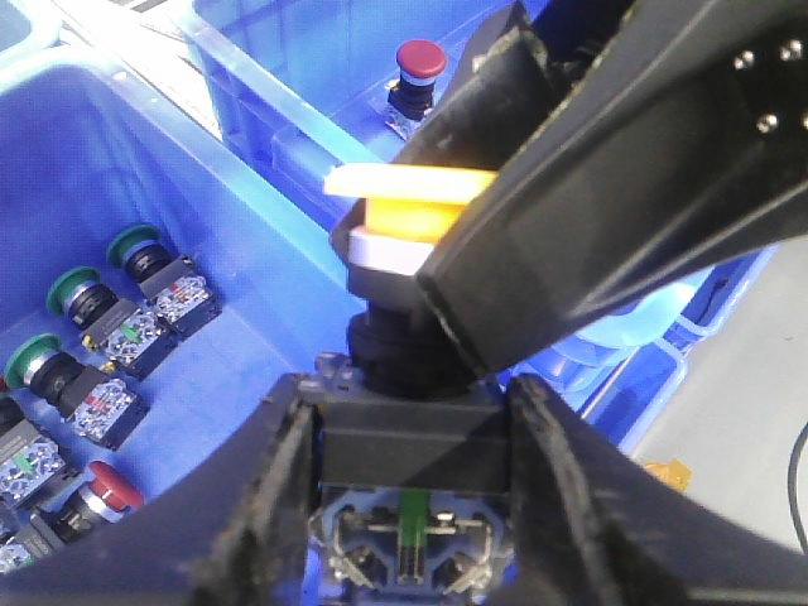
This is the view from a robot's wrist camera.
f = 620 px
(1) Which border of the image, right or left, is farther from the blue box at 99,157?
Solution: right
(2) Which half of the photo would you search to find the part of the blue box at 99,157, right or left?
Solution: left
